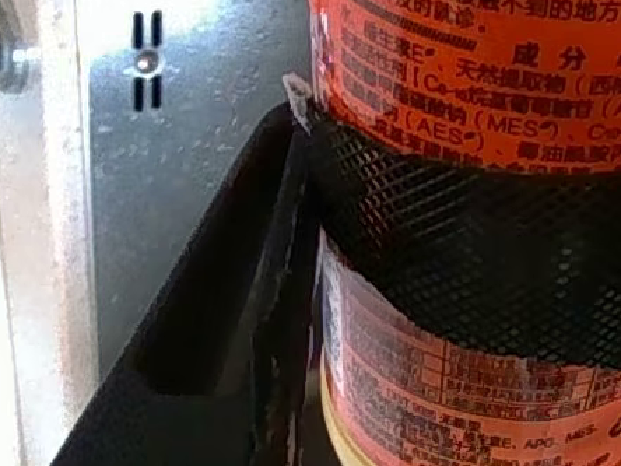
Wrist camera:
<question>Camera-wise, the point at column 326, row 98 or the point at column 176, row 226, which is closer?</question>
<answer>point at column 326, row 98</answer>
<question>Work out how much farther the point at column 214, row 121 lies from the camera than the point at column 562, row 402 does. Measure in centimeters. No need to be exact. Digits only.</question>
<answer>33</answer>
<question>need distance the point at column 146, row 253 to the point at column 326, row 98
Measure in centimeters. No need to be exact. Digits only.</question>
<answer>37</answer>
